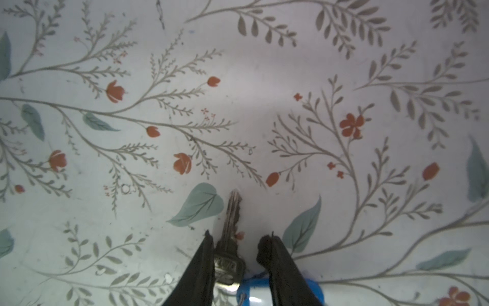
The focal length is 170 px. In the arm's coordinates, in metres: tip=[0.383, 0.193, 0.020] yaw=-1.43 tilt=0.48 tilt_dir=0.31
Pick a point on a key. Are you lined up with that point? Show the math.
Key: at (229, 238)
Going straight down, the gripper lands at: (241, 242)
Error right in the image ≈ -0.007 m
Error up in the image ≈ 0.002 m
Image right, in the arm's axes = (cos(yaw), sin(yaw)) = (cos(-1.43), sin(-1.43)) = (0.140, -0.990)
Image up, in the arm's axes = (-sin(yaw), cos(yaw)) = (0.990, 0.140)
Move = error right × image right + error up × image up = -0.007 × (0.140, -0.990) + 0.002 × (0.990, 0.140) = (0.001, 0.007) m
New position = tip + move = (0.383, 0.193) + (0.001, 0.007) = (0.384, 0.200) m
Length of the move = √(0.001² + 0.007²) = 0.007 m
Lined up (within 0.02 m)? 0.007 < 0.02, so yes
